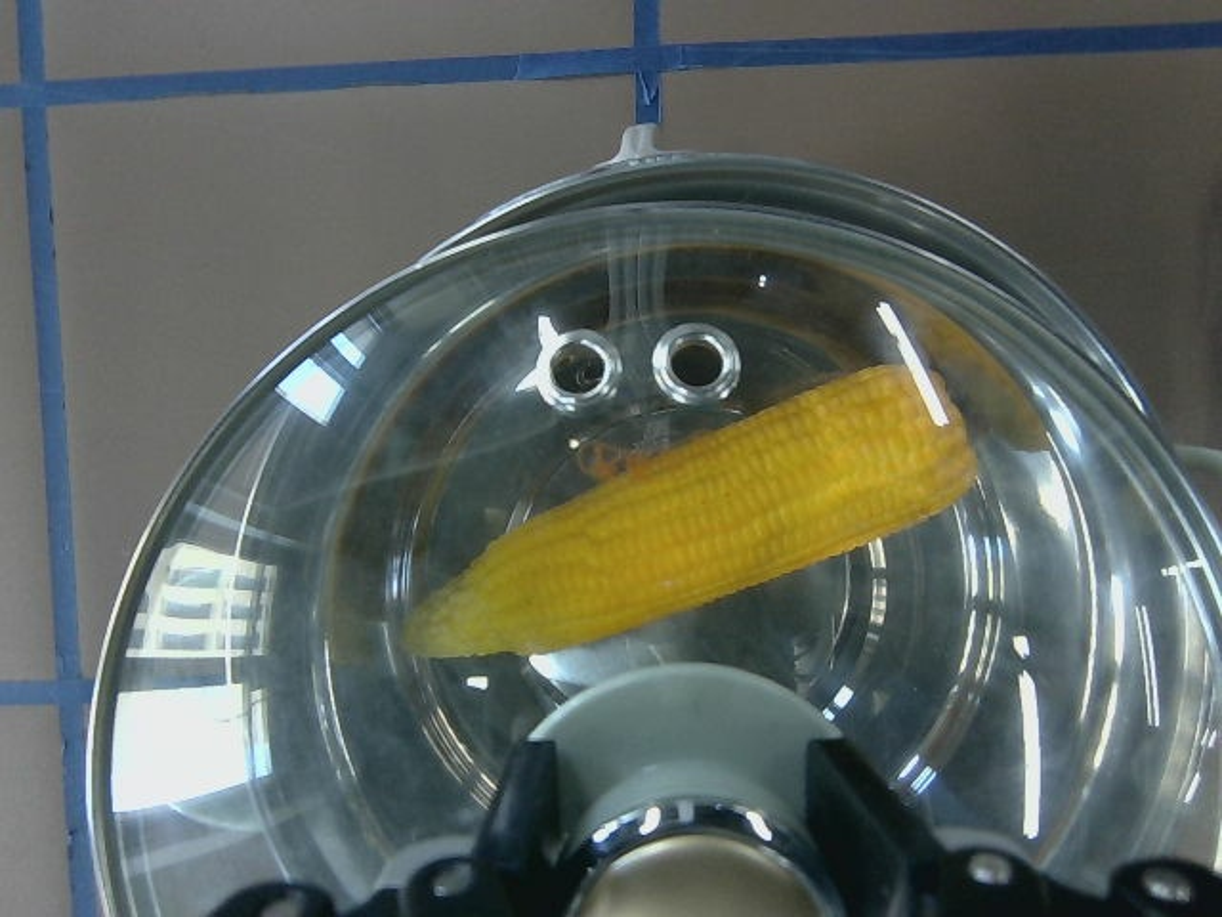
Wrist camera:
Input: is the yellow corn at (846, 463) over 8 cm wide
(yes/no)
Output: No.
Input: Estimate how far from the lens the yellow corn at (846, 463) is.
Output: 24.9 cm.
